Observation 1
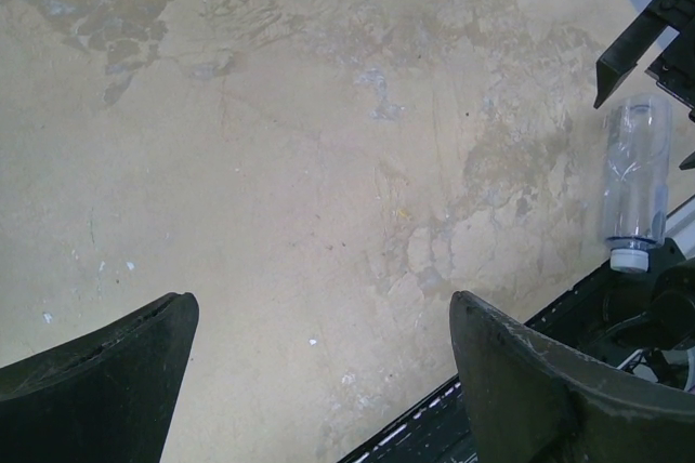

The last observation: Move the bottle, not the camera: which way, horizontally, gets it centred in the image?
left
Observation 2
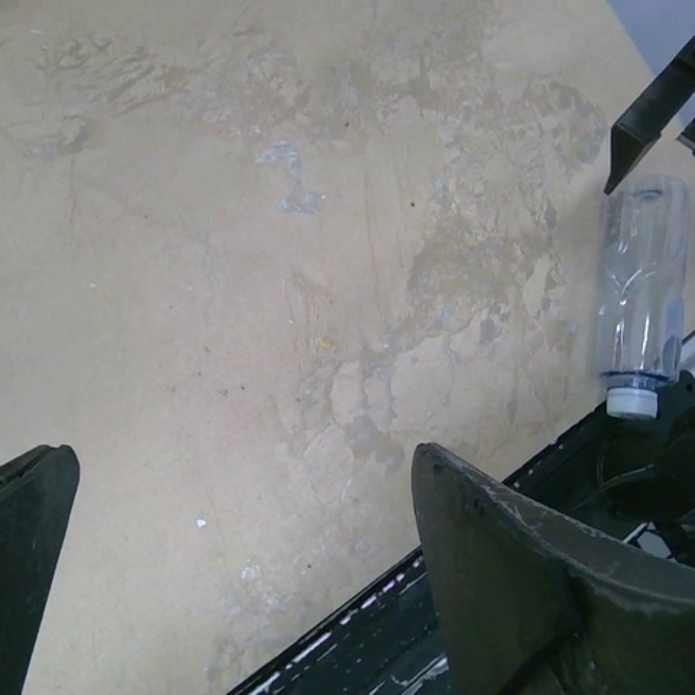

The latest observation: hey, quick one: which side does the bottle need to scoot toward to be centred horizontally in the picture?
left
